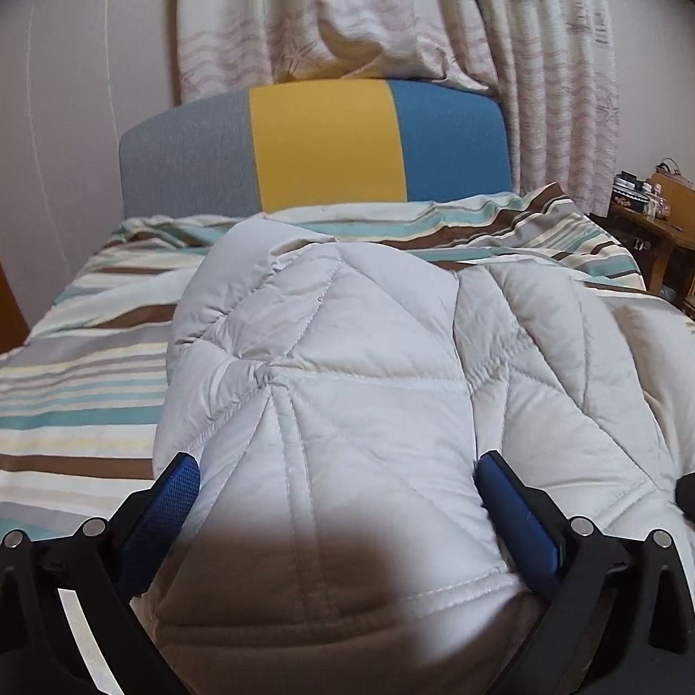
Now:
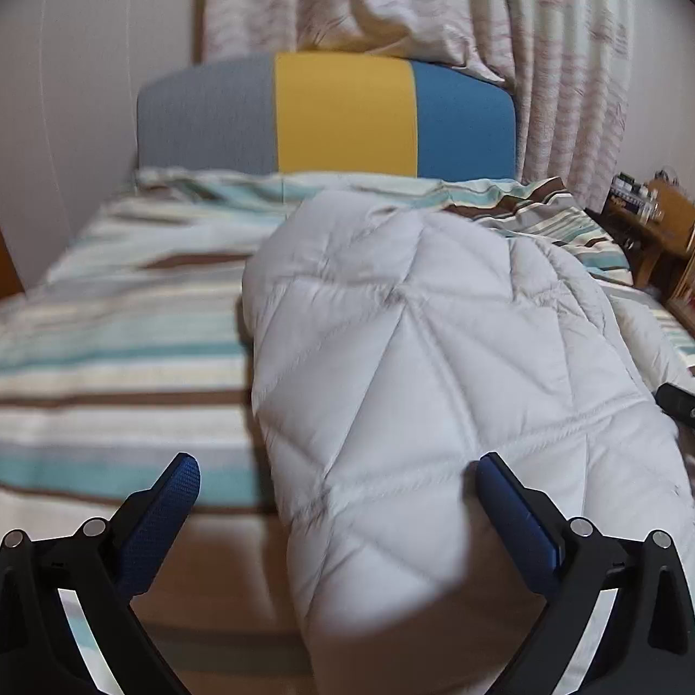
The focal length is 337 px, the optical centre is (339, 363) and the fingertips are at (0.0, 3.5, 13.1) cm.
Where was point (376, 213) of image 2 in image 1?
[281, 253]
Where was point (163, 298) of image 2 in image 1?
[115, 356]
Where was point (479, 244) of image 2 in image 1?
[415, 285]
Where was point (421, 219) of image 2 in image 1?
[338, 257]
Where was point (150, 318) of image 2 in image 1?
[100, 378]
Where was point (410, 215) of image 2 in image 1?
[324, 252]
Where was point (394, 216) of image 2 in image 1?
[303, 255]
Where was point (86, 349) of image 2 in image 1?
[45, 408]
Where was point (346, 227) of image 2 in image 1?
[244, 274]
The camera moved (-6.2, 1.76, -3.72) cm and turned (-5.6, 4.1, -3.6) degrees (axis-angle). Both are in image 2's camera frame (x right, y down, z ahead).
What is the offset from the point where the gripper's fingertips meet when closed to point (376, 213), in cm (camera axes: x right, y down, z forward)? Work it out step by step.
Same point in image 1: (281, 253)
Lens distortion: small
With the camera's turn undone = (281, 253) rotated by (5.6, -4.1, 3.6) degrees = (262, 209)
Parallax in x = 262 - 376 = -114 px
Pixels from centre = 262 - 339 = -77 px
Depth = (focal length · move right - pixels from centre · move ahead) / parallax = (337 · (-6.2) - (-77) · (-3.72)) / (-114) = (-2089.4 - 286.44) / (-114) = -2375.84 / (-114) = 20.8 cm
Right of the camera ≈ 2.4 cm
Down from the camera ≈ -10.1 cm
Offset = (right, down, depth) - fingertips = (2.4, -10.1, 20.8) - (0.0, 3.5, 13.1) = (2.4, -13.6, 7.7) cm
Between the fingers? no
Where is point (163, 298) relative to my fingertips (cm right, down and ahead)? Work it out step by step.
Same point in image 1: (115, 356)
Lens distortion: too large to triangulate
Depth ≈ 30.1 cm
Right of the camera ≈ -17.7 cm
Down from the camera ≈ -6.6 cm
Offset = (right, down, depth) - fingertips = (-17.7, -6.6, 30.1) - (0.0, 3.5, 13.1) = (-17.7, -10.1, 17.0) cm
Between the fingers? no
